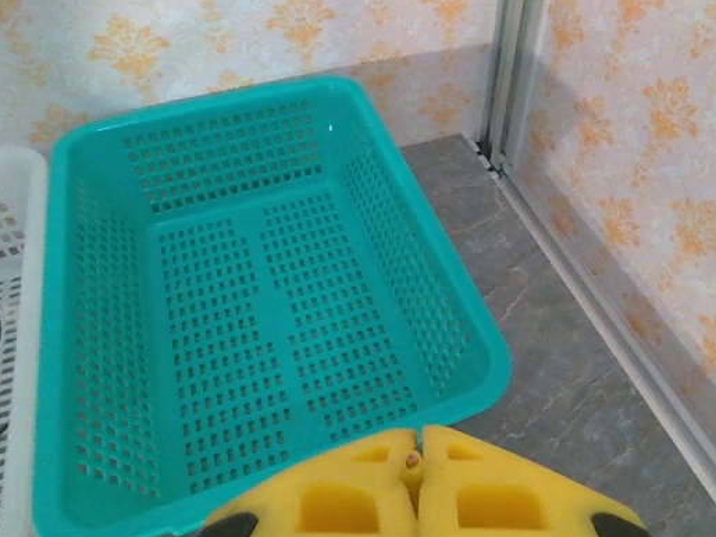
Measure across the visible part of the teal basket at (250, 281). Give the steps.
Physical size ≈ 26.3 cm
Opposite edges: (39, 368), (432, 208)
Size in the image = √((432 − 39)² + (368 − 208)²) = 424 px
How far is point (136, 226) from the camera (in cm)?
49.5
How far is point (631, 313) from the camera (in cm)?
51.4
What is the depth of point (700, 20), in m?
0.357
